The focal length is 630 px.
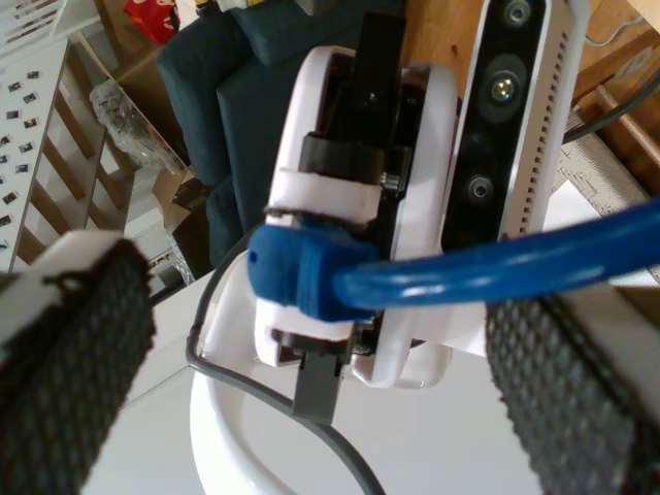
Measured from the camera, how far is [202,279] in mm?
1298

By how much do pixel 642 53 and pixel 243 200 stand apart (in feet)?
4.797

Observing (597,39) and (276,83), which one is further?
(276,83)

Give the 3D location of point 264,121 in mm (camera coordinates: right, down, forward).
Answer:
(-238, -406, 2054)

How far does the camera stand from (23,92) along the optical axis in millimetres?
2870

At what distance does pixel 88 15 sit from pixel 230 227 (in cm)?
116.9

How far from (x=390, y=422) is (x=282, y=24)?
47.38 inches

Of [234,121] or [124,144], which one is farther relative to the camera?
[124,144]

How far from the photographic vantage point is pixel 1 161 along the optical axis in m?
2.958

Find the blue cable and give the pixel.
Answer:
(310,270)

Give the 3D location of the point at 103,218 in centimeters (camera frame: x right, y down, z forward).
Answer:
(-158.6, -18.5, 428.4)

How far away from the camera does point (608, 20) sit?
148.8 centimetres

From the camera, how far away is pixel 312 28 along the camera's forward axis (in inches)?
74.42

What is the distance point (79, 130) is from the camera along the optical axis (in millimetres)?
3499

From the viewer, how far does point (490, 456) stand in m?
1.151

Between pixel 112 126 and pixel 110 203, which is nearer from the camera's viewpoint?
pixel 112 126

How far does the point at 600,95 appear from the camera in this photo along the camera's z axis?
4.539 ft

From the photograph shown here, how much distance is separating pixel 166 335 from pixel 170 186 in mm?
2382
